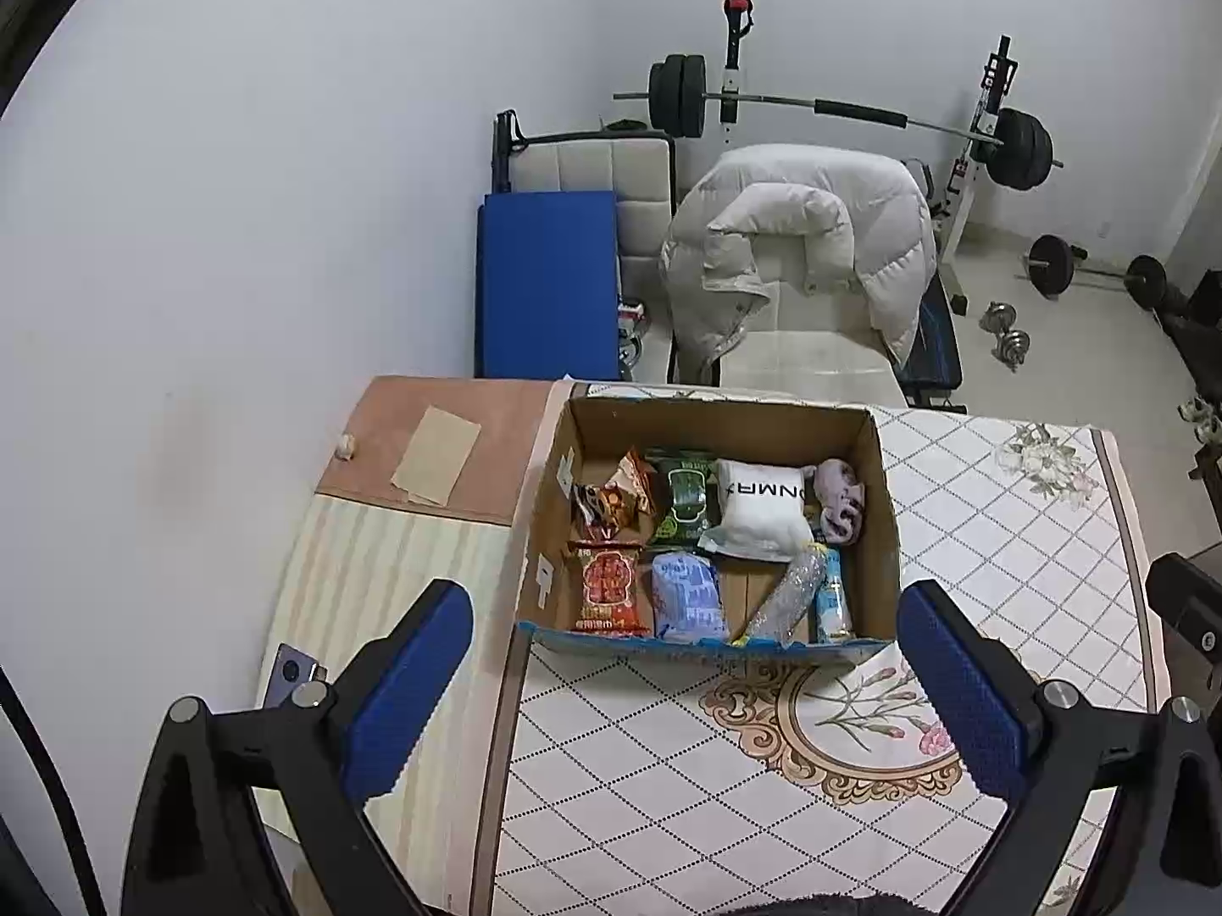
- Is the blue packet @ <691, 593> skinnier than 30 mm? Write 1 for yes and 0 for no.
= 0
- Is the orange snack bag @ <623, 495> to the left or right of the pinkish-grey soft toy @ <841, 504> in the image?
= left
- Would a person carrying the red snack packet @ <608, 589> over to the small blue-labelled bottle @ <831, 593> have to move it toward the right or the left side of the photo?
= right
